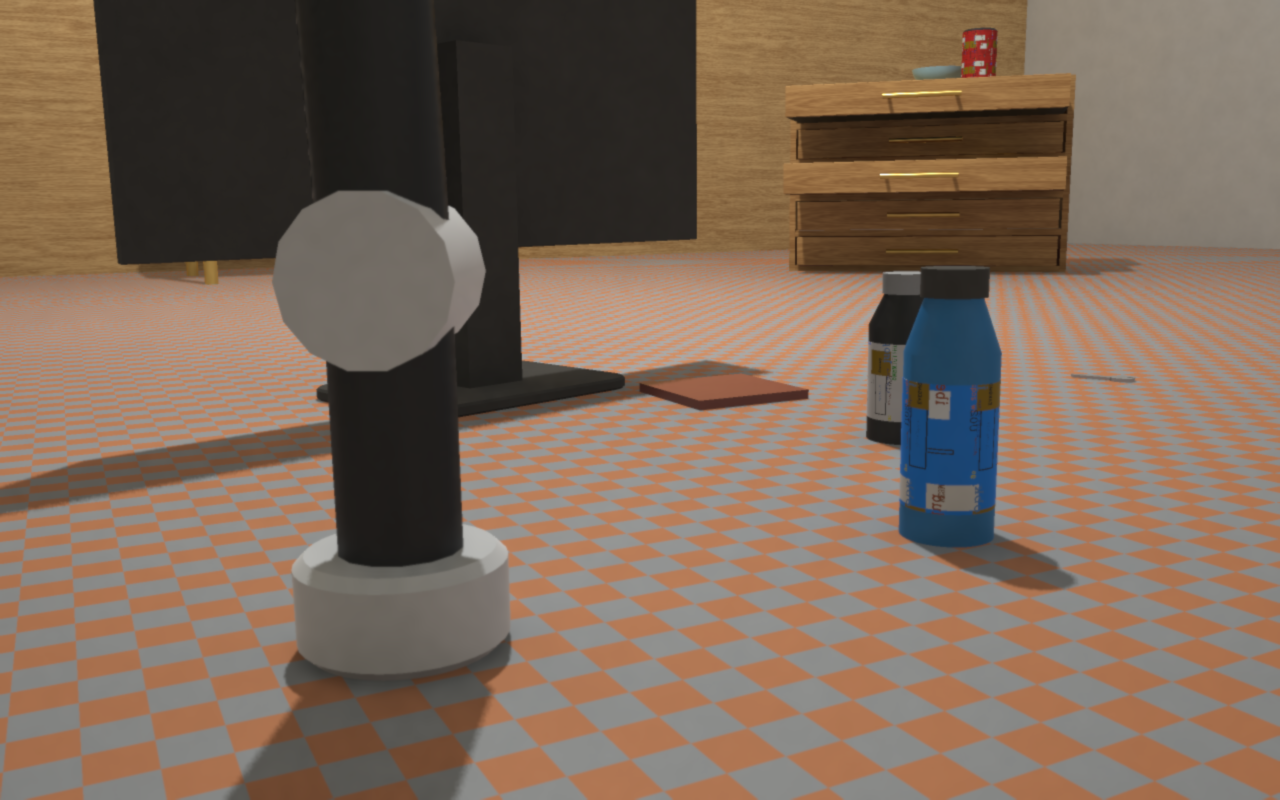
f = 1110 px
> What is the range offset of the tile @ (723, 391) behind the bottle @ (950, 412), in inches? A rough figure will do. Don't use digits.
fifteen inches
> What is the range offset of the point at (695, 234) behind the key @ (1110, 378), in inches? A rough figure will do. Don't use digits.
six inches
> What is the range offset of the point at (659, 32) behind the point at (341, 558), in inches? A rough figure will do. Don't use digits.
twenty-six inches
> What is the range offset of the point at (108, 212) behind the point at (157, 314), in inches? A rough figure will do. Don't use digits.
forty-six inches
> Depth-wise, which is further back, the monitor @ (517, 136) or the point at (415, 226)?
the monitor @ (517, 136)
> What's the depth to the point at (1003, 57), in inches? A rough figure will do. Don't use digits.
one hundred sixty-five inches
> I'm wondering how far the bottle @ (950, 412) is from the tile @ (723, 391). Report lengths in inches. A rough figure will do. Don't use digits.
sixteen inches
